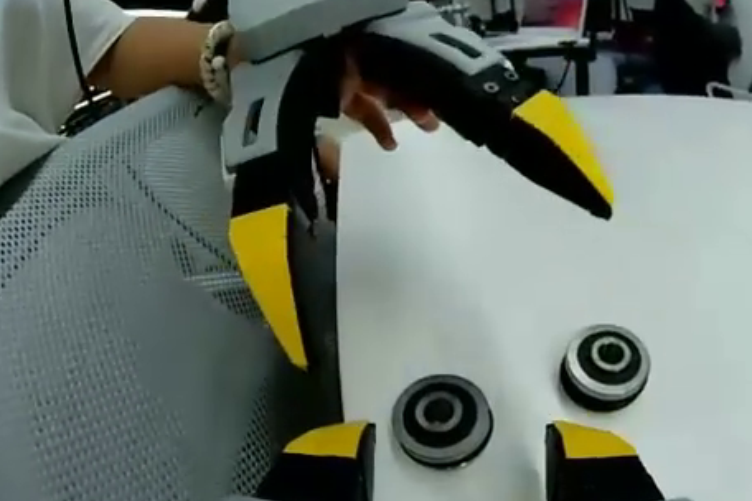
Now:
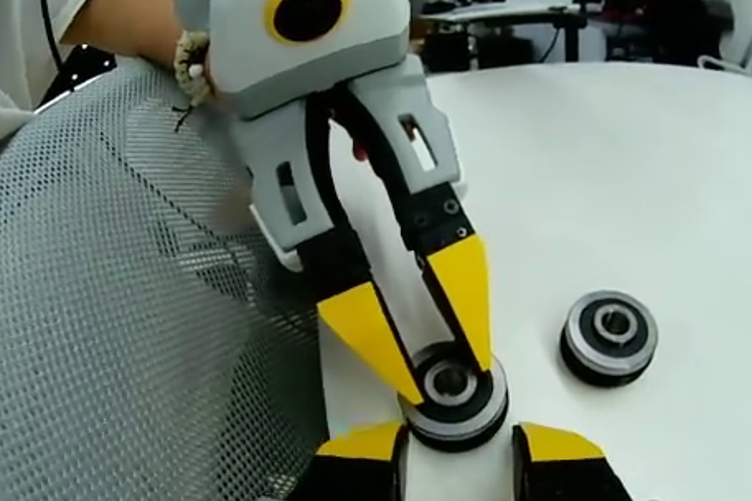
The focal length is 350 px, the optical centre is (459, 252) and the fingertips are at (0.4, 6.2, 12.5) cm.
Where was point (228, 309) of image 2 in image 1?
[245, 330]
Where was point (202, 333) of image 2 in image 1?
[222, 354]
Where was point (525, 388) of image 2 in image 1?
[526, 411]
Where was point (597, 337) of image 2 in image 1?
[594, 366]
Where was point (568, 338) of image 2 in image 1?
[567, 368]
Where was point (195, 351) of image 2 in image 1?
[216, 372]
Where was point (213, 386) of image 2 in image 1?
[235, 406]
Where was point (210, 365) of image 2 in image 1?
[232, 386]
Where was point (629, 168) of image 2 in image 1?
[633, 204]
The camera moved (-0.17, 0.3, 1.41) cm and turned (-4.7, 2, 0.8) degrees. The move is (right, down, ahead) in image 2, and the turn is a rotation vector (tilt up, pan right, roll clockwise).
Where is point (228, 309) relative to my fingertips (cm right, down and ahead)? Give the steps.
Match in image 1: (245, 330)
Lens distortion: too large to triangulate
Depth ≈ 16.5 cm
Right of the camera ≈ -13.1 cm
Down from the camera ≈ 3.2 cm
Offset = (right, down, depth) − fingertips = (-13.1, 3.2, 16.5) − (0.4, 6.2, 12.5) = (-13.5, -3.0, 4.0) cm
Between the fingers? no
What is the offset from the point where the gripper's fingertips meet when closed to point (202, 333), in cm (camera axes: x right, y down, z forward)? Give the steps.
Match in image 1: (222, 354)
Lens distortion: too large to triangulate
Depth ≈ 14.3 cm
Right of the camera ≈ -13.5 cm
Down from the camera ≈ 4.2 cm
Offset = (right, down, depth) − fingertips = (-13.5, 4.2, 14.3) − (0.4, 6.2, 12.5) = (-13.9, -2.0, 1.8) cm
Between the fingers? no
